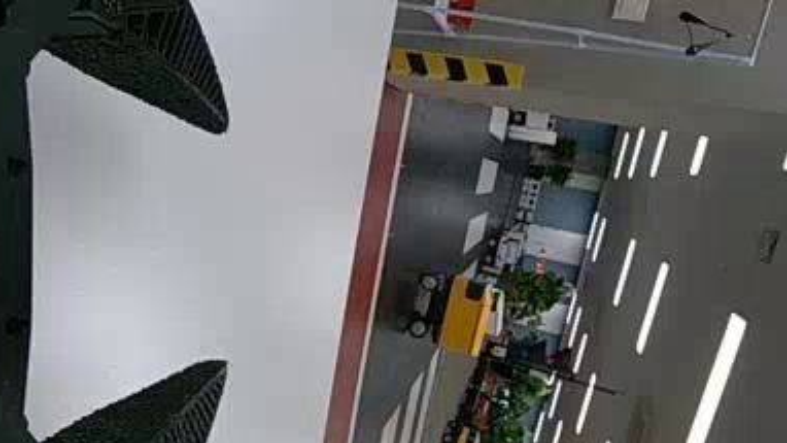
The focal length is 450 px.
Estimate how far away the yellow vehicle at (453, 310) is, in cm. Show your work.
True size: about 71.6 cm
Opposite edges: (445, 347), (462, 277)
Size in the image = sqrt((462 - 445)^2 + (347 - 277)^2) = 72 px
Distance = focal length * true size / size in the image = 450 * 71.6 / 72 = 447.5 cm
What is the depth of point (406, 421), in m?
5.562
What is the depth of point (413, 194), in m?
3.868
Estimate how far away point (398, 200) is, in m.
3.556
